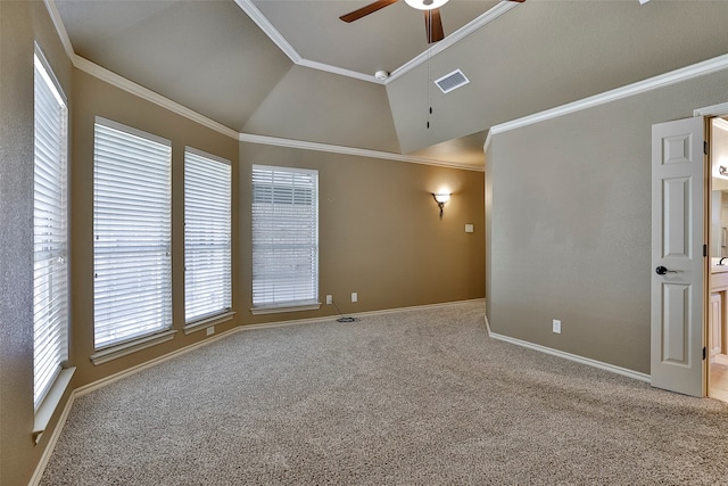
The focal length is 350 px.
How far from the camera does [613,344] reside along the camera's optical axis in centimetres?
319

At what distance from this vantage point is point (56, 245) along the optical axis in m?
2.33

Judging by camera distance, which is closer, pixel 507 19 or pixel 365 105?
pixel 507 19

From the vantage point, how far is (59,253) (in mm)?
2398

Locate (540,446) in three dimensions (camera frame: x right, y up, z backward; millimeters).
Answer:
(1024, -1179, -2033)

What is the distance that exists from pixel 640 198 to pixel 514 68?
5.29 feet

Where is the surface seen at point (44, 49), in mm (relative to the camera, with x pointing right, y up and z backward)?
(-1837, 1113, -2021)

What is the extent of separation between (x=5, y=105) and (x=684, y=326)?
4.31 m

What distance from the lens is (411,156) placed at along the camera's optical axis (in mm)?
5664

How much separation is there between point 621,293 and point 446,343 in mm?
1777

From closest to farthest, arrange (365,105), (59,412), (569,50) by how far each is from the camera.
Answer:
(59,412) < (569,50) < (365,105)

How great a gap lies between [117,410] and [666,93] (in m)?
4.82

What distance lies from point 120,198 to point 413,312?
4120 millimetres

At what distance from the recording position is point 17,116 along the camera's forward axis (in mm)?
1565

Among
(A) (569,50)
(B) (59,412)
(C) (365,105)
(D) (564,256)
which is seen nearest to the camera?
(B) (59,412)

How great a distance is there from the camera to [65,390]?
2338mm

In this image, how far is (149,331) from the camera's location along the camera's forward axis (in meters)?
3.33

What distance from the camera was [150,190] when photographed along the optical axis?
131 inches

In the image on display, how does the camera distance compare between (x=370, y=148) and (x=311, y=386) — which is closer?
(x=311, y=386)

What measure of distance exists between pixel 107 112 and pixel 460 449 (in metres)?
3.63

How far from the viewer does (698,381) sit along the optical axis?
2.66 meters

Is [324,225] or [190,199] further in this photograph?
[324,225]

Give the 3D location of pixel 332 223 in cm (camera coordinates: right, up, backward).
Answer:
(-46, 28, -514)
